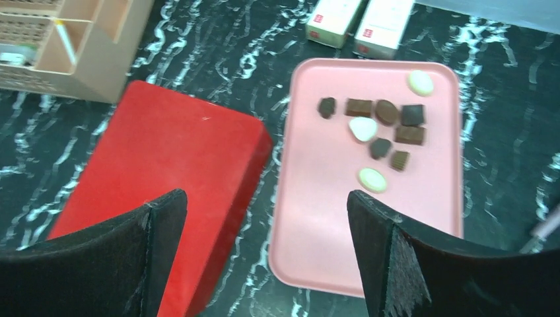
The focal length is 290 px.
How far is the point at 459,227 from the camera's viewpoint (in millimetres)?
333

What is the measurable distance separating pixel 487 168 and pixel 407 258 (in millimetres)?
349

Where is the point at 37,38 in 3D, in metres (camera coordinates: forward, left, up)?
(0.475, 0.408, 0.206)

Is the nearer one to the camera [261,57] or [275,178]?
[275,178]

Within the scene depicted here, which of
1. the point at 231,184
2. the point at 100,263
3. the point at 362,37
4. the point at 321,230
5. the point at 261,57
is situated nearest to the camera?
the point at 100,263

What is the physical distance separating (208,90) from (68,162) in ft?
0.814

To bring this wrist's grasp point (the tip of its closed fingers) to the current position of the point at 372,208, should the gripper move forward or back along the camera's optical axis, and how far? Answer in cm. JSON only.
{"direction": "back", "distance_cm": 3.8}

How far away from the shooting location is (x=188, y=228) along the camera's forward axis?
31.9 centimetres

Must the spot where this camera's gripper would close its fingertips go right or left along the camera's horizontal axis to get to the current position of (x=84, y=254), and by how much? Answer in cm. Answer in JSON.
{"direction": "left", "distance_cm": 4.1}

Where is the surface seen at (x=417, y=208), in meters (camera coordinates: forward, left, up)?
(0.349, -0.167, -0.057)

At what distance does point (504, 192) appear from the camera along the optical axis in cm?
34.1

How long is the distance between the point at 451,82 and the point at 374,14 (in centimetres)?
13.8

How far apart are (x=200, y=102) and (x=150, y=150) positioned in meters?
0.086

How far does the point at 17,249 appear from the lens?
0.419 m

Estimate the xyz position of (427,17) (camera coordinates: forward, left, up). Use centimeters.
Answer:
(41.5, -21.5, 21.1)

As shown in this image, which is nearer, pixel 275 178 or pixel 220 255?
pixel 220 255

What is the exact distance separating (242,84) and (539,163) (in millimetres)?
401

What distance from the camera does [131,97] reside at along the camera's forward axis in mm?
375

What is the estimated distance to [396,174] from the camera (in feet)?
1.189

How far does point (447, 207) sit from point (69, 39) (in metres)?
0.570

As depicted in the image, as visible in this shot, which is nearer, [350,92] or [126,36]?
[350,92]

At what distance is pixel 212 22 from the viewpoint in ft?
1.538

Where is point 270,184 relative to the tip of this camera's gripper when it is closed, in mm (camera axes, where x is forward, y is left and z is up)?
(238, 6, -14)

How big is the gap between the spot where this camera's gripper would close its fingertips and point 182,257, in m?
0.209

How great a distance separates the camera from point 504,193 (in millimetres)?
341

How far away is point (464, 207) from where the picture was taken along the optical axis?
34.3cm

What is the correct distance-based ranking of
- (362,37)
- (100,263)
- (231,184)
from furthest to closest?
(362,37)
(231,184)
(100,263)
